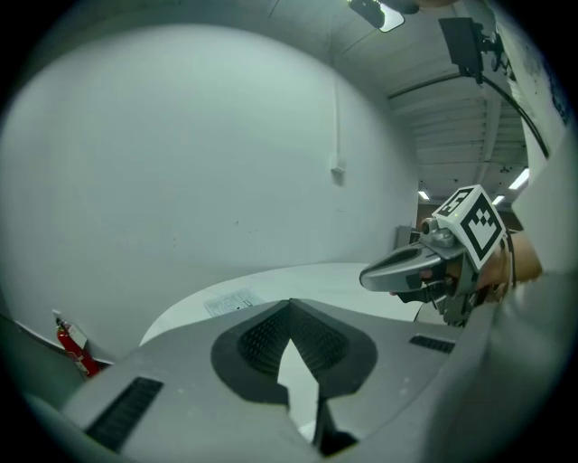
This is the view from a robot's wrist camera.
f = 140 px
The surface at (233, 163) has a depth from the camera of 496 mm.
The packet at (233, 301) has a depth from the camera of 359 mm.
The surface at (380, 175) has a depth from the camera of 991 mm.
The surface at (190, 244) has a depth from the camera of 464 mm.
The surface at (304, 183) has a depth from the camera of 661 mm.
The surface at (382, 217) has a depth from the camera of 1082 mm.
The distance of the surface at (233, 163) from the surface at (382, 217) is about 1227 mm.
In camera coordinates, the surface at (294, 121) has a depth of 581 mm.
